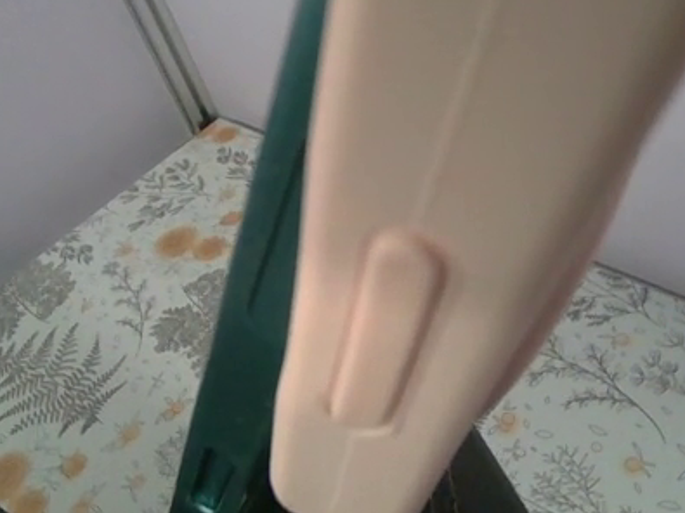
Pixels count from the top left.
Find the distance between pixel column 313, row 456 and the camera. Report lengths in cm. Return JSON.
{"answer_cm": 6.2}
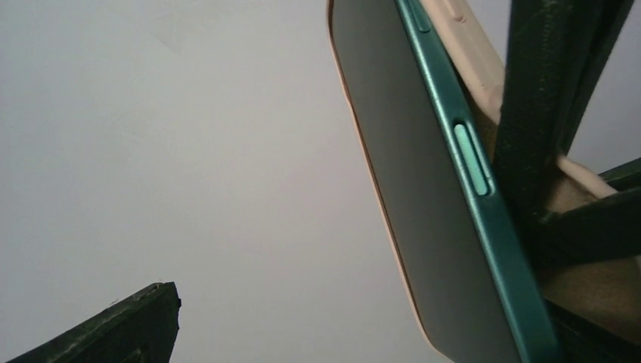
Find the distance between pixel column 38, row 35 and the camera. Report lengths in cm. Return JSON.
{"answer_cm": 42.9}
